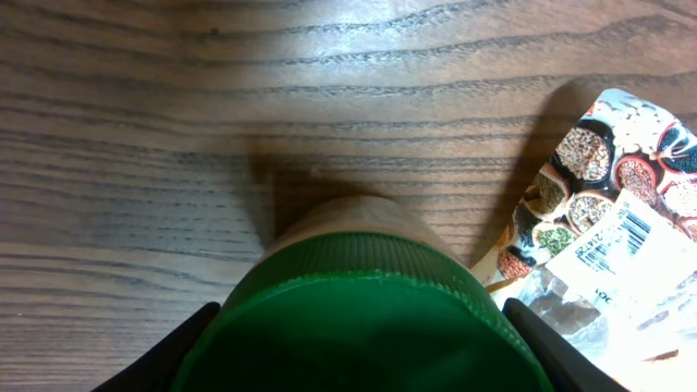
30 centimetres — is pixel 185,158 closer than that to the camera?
yep

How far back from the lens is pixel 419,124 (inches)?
The camera is 5.0 inches from pixel 419,124.

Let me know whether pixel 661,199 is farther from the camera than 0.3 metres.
nope

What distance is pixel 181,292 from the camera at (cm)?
14.0 centimetres.

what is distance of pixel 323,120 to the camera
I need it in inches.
Looks like 4.7 inches.

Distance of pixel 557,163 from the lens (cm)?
12.8 centimetres, roughly.

